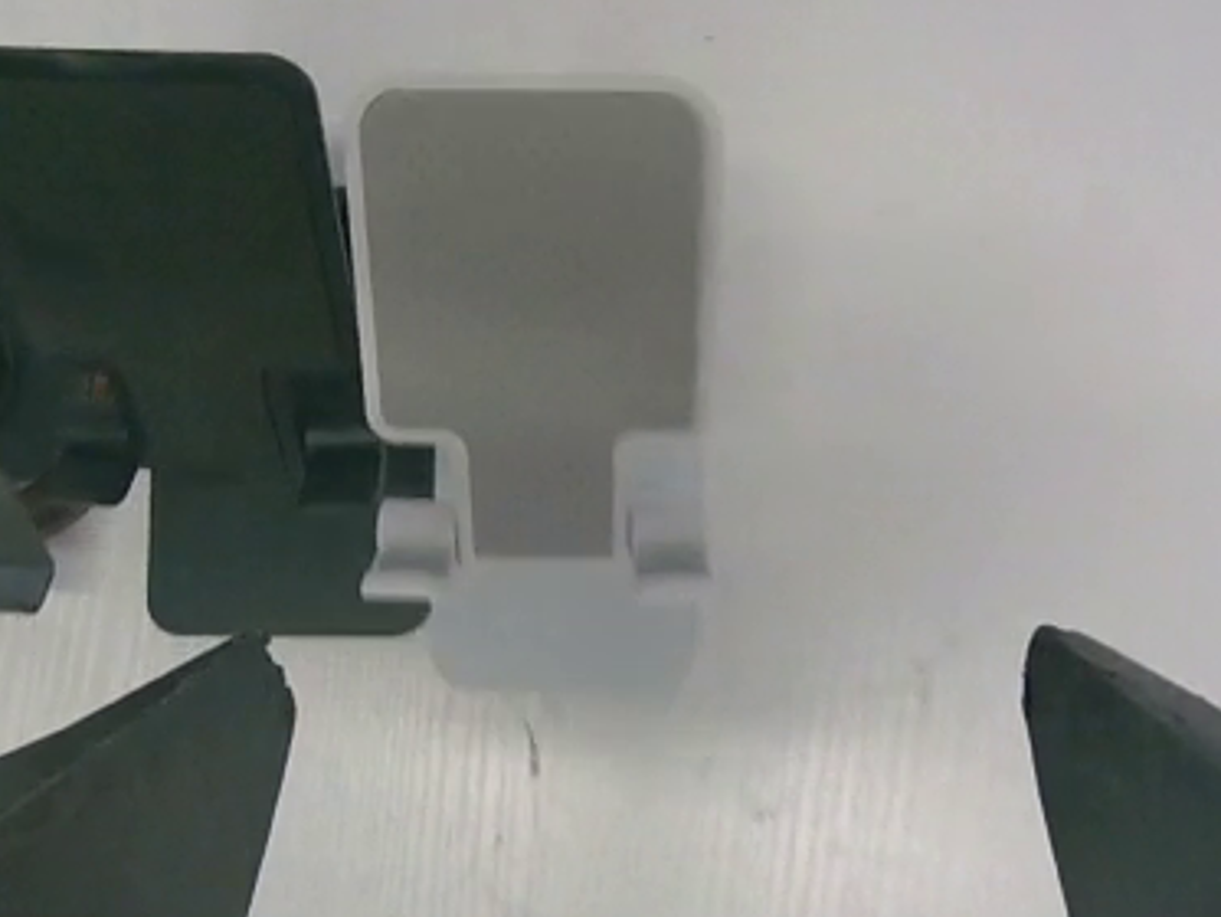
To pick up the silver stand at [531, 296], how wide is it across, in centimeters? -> Close to 6.0 cm.
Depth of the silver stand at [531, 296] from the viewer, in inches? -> Its depth is about 9.0 in.
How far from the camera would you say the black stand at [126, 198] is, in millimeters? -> Depth: 224 mm.
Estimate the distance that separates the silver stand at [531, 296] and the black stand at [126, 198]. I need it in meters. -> Approximately 0.073 m.
